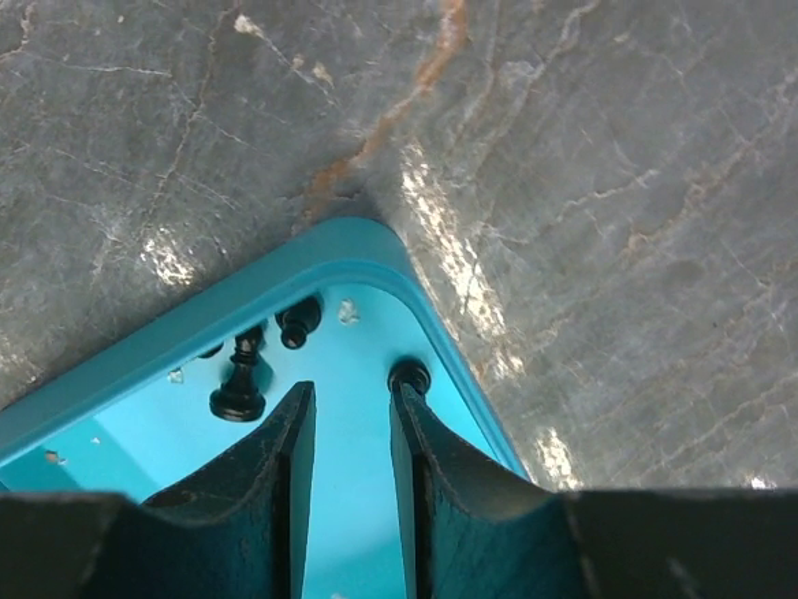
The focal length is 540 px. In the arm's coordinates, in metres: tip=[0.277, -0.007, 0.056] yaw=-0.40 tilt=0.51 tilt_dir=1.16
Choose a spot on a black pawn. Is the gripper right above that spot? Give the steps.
Black pawn: pixel (301, 317)
Spot straight below the gripper: (349, 337)
Offset right in the image ≈ -0.015 m
Offset up in the image ≈ 0.011 m
Image right, in the arm's axes = (cos(yaw), sin(yaw)) = (cos(-0.40), sin(-0.40)) = (0.921, -0.389)
Image up, in the arm's axes = (-sin(yaw), cos(yaw)) = (0.389, 0.921)
Move = offset right × image right + offset up × image up = -0.015 × (0.921, -0.389) + 0.011 × (0.389, 0.921) = (-0.010, 0.016) m
Goal = tip + move = (0.277, -0.007) + (-0.010, 0.016) = (0.267, 0.009) m
Distance to move = √((-0.010)² + 0.016²) = 0.019 m
Lined up (within 0.02 m)? 0.019 < 0.02, so yes
